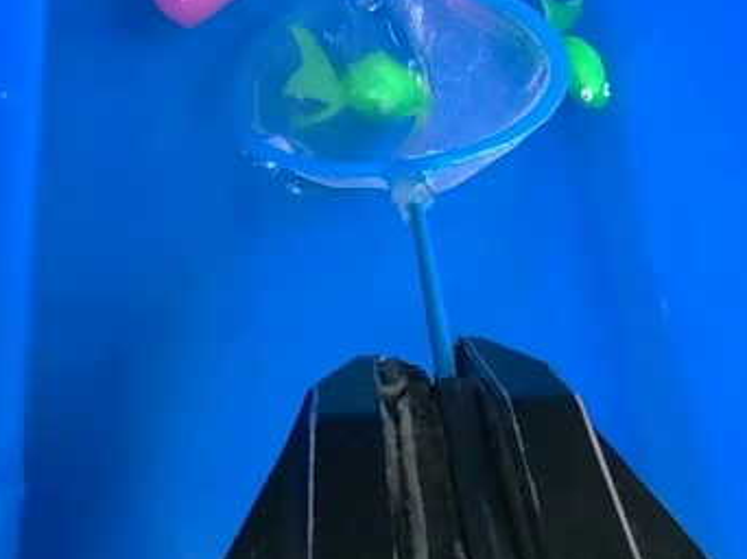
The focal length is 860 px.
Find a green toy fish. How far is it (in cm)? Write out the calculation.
Position in the image: (381, 88)
Opposite edges: (291, 76), (424, 76)
Size in the image = 424 − 291 = 133 px
True size ≈ 3.0 cm
Depth = focal length × true size ÷ size in the image = 860 × 3.0 ÷ 133 = 19.4 cm
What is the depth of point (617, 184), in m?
0.25
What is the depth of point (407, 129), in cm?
17.9
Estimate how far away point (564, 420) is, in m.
0.07
